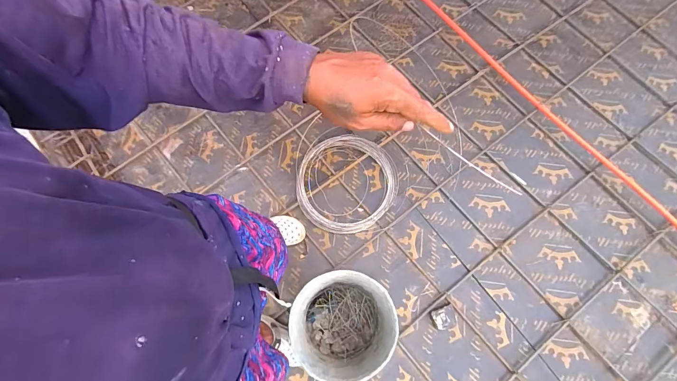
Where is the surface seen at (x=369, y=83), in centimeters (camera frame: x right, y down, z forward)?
(3.1, -10.7, 33.8)

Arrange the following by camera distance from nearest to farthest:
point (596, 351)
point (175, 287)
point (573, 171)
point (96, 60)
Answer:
point (175, 287)
point (96, 60)
point (596, 351)
point (573, 171)

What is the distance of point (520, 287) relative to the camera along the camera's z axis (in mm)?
1300

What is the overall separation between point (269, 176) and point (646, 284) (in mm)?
1551

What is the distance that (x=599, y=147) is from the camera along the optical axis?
4.822ft

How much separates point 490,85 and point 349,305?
1186 millimetres

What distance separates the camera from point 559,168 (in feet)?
4.736

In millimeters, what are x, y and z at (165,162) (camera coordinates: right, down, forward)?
(-758, -124, 1481)

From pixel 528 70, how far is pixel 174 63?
67.81 inches

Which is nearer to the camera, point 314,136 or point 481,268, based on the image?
point 481,268

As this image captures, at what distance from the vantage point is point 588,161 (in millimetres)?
1441

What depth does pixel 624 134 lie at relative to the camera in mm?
1484

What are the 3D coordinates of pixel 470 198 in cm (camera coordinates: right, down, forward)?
(55.8, 3.3, 142.7)

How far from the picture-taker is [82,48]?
0.963 feet

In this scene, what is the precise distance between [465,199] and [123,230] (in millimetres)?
1362

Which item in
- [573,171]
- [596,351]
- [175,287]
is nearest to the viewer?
[175,287]

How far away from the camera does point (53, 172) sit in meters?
0.211

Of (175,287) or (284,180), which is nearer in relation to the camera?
(175,287)

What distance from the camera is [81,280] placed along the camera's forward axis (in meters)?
0.205

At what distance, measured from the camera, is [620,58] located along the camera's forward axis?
160.8 cm

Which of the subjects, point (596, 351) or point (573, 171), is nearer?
point (596, 351)

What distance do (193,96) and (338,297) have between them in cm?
100.8

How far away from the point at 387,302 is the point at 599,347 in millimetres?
860
